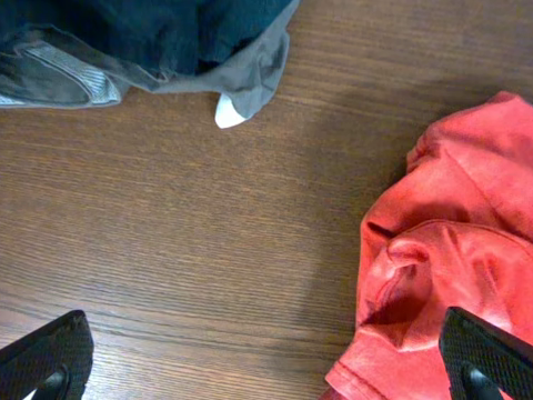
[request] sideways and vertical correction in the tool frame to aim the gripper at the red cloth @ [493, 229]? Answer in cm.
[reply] The in-plane displacement from the gripper axis to the red cloth @ [493, 229] amounts to 11.5 cm right and 2.1 cm down.
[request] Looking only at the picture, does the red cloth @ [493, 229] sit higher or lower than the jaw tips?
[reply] In the picture, the red cloth @ [493, 229] appears higher than the jaw tips.
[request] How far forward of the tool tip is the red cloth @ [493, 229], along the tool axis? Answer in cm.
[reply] Ignoring sideways offset, the red cloth @ [493, 229] is ahead of the fingertips along the gripper's pointing direction by 8.7 cm.
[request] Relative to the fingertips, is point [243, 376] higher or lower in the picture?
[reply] In the picture, point [243, 376] appears lower than the fingertips.
